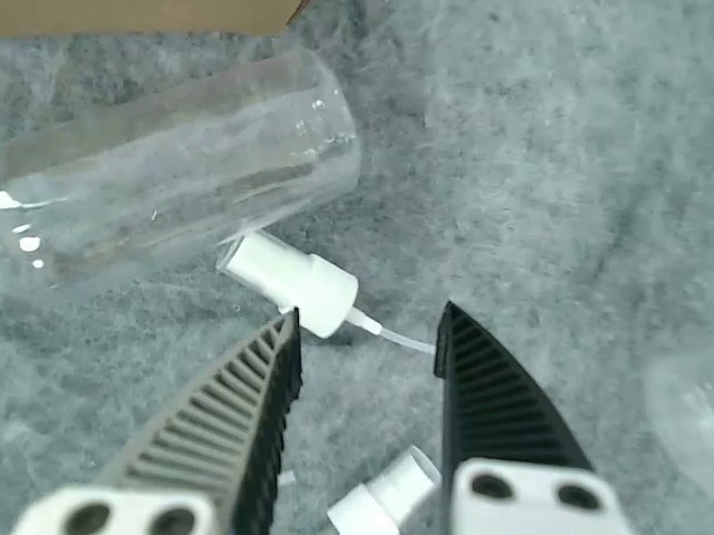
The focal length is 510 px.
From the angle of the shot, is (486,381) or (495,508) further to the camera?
(486,381)

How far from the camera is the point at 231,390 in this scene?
0.104m

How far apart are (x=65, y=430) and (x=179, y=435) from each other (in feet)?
0.281

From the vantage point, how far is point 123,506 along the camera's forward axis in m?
0.072

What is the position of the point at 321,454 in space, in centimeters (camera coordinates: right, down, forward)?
(-0.9, 6.7, 17.9)

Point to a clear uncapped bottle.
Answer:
(169, 167)

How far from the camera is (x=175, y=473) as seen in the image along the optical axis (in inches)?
3.24

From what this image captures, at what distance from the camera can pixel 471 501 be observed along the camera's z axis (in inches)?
3.03

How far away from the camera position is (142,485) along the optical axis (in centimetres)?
7.9

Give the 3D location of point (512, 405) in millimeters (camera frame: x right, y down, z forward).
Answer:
(32, 27, 98)

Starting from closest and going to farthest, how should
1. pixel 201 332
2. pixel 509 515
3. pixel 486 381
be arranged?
1. pixel 509 515
2. pixel 486 381
3. pixel 201 332

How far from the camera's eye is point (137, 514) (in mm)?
70

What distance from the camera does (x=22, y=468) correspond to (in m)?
0.153

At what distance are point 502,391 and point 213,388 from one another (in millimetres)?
58

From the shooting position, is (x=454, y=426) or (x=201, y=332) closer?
(x=454, y=426)

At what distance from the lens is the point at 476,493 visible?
80mm
